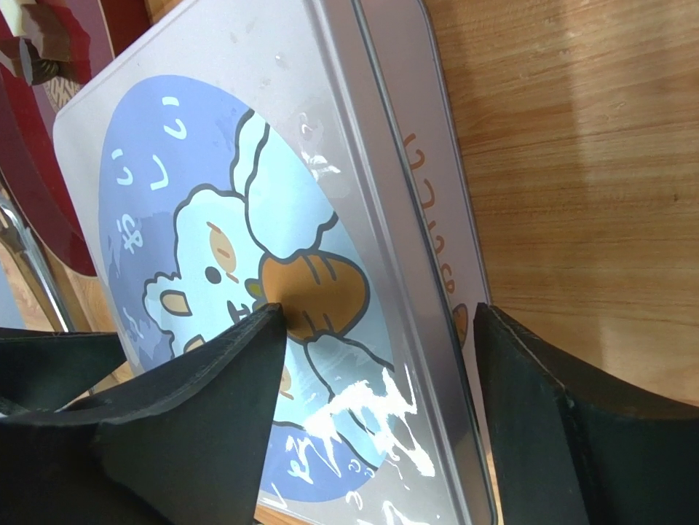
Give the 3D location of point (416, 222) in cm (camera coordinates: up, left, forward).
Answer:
(1.1, -1.8, 12.5)

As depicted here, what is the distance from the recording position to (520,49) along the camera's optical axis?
0.136m

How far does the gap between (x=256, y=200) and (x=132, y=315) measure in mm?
118

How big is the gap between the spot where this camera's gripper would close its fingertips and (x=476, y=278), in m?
0.037

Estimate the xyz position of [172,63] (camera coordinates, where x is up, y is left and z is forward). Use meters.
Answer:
(0.062, 0.055, 0.149)

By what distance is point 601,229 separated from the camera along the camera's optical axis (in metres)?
0.135

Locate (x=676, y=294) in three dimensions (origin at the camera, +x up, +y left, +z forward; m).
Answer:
(-0.009, -0.093, 0.126)

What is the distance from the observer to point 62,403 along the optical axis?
269 millimetres

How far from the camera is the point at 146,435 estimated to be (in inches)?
2.55

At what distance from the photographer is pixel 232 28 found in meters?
0.127

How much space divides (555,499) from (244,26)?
12.8 centimetres

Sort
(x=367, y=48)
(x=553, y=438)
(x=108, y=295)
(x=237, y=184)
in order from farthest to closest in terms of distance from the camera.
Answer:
(x=108, y=295) > (x=237, y=184) > (x=367, y=48) > (x=553, y=438)

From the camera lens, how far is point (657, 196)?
123mm

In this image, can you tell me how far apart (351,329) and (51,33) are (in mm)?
323

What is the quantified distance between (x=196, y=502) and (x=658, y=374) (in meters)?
0.132

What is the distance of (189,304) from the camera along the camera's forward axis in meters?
0.187

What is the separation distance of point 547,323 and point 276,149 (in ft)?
0.344

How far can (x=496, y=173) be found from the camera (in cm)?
15.2

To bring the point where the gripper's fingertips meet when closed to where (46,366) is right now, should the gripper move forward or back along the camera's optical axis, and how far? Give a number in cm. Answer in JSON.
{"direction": "forward", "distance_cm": 10.8}

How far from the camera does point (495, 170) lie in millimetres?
152

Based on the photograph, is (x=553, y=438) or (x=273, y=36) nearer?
(x=553, y=438)

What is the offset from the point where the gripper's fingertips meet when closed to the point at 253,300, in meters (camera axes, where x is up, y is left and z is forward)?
(0.004, 0.041, 0.009)

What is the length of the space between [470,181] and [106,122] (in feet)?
0.464

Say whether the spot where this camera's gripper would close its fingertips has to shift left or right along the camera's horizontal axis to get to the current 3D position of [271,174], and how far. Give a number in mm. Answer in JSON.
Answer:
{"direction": "left", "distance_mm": 31}

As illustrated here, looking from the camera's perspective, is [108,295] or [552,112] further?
[108,295]

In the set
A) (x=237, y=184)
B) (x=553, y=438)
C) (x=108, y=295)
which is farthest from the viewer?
(x=108, y=295)

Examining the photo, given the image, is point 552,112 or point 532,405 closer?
point 532,405
